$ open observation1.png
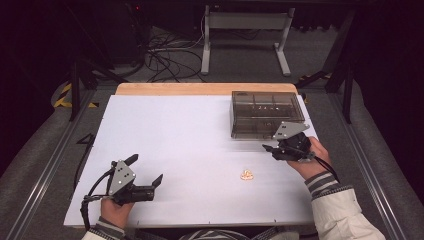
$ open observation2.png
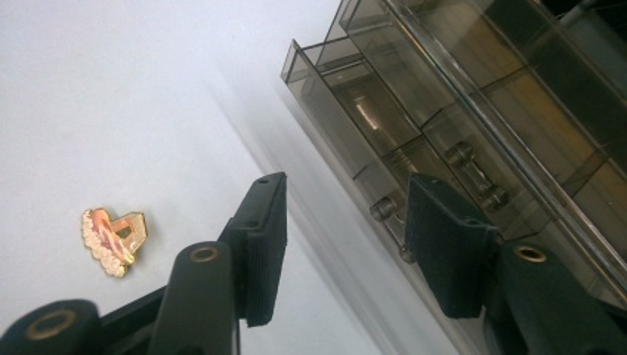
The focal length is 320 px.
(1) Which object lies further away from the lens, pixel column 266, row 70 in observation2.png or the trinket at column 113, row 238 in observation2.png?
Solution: Comparing how far pixel column 266, row 70 in observation2.png and the trinket at column 113, row 238 in observation2.png are from the camera, the farther is pixel column 266, row 70 in observation2.png.
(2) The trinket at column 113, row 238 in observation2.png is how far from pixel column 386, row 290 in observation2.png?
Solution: The distance separating pixel column 386, row 290 in observation2.png and the trinket at column 113, row 238 in observation2.png is roughly 15.8 centimetres.
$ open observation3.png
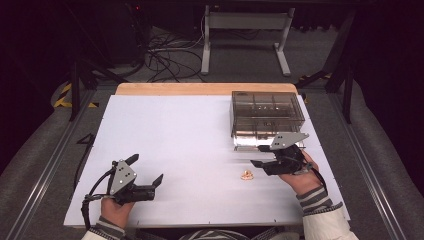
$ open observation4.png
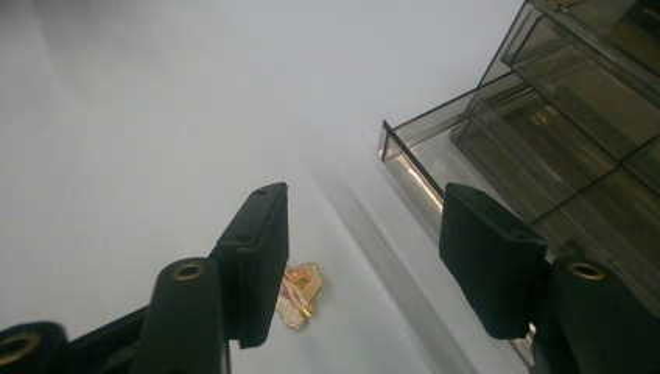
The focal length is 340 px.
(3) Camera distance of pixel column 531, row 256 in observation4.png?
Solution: The photo places pixel column 531, row 256 in observation4.png at a depth of 6.7 centimetres.
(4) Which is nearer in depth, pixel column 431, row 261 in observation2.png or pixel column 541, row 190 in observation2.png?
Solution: Of the two, pixel column 431, row 261 in observation2.png and pixel column 541, row 190 in observation2.png, the one nearest the camera is pixel column 431, row 261 in observation2.png.
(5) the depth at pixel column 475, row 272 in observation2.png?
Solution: From where the picture was taken, pixel column 475, row 272 in observation2.png is about 7.1 centimetres away.
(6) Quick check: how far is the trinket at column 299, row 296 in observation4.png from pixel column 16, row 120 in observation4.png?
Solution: The trinket at column 299, row 296 in observation4.png and pixel column 16, row 120 in observation4.png are 22.8 centimetres apart.
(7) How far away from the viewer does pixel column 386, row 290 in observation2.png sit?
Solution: Along the camera's viewing axis, pixel column 386, row 290 in observation2.png is 20.3 centimetres out.
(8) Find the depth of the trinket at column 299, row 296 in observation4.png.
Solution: Looking through the camera, the trinket at column 299, row 296 in observation4.png is about 17.2 centimetres away.
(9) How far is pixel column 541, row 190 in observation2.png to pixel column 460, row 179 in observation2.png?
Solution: From pixel column 541, row 190 in observation2.png to pixel column 460, row 179 in observation2.png it is 3.4 centimetres.
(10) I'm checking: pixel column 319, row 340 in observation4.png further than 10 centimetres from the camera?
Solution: yes
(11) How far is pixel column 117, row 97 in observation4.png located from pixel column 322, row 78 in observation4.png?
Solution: In the real scene, pixel column 117, row 97 in observation4.png and pixel column 322, row 78 in observation4.png are separated by 15.2 centimetres, point to point.
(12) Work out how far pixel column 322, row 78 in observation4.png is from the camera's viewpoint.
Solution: Pixel column 322, row 78 in observation4.png has a depth from the camera of 27.0 centimetres.
